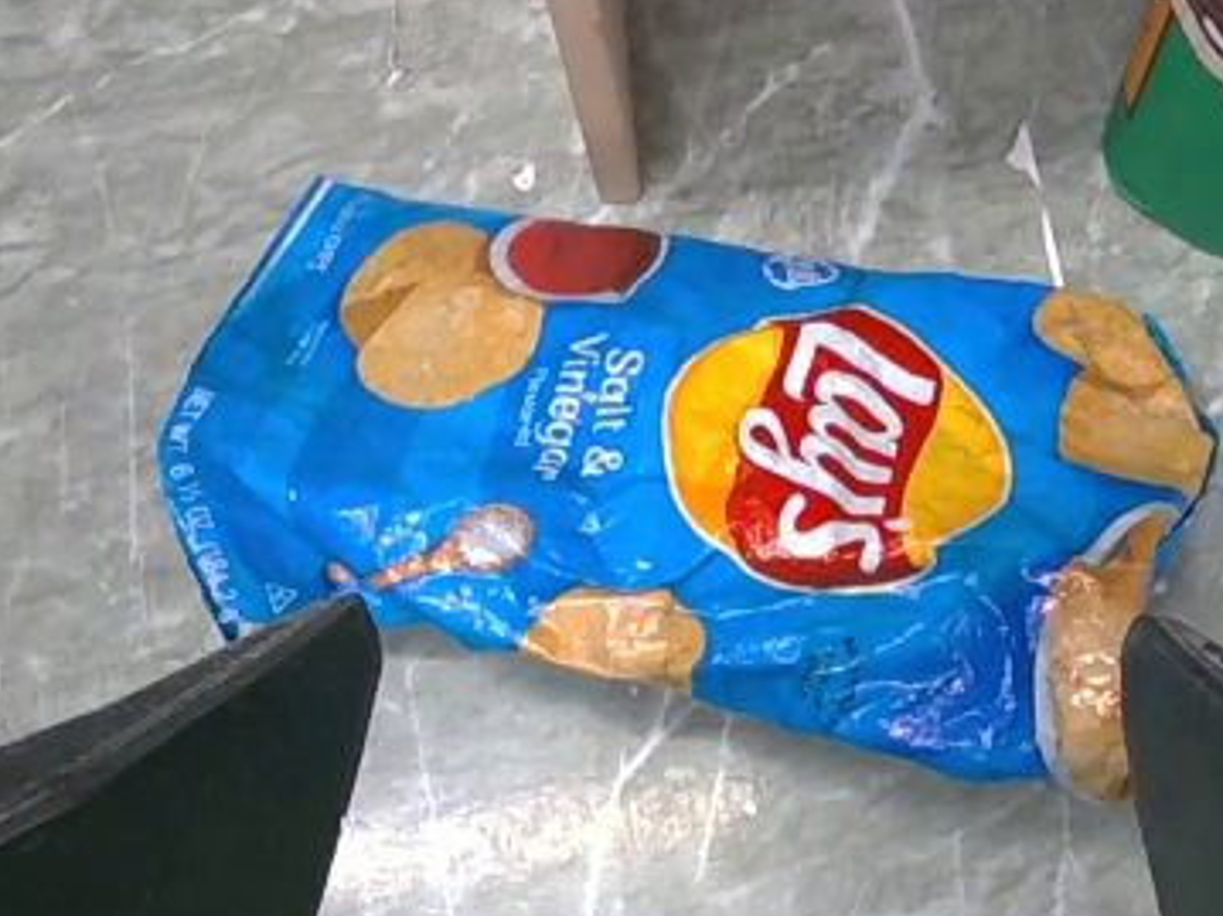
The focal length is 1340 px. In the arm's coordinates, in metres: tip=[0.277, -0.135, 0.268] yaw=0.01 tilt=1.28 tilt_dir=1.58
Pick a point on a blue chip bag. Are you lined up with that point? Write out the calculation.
Blue chip bag: pixel (873, 509)
Going straight down, the gripper lands at: (762, 888)
Gap right in the image: about 0.027 m
Gap up in the image: about 0.090 m
Image right, in the arm's axes = (cos(yaw), sin(yaw)) = (cos(0.01), sin(0.01)) = (1.000, 0.010)
Image up, in the arm's axes = (-sin(yaw), cos(yaw)) = (-0.010, 1.000)
Move = gap right * image right + gap up * image up = 0.027 * (1.000, 0.010) + 0.090 * (-0.010, 1.000) = (0.026, 0.090) m
New position = tip + move = (0.277, -0.135) + (0.026, 0.090) = (0.303, -0.045) m
Distance to move = sqrt(0.026^2 + 0.090^2) = 0.094 m
Lined up (within 0.02 m)? 0.094 >= 0.02, so no
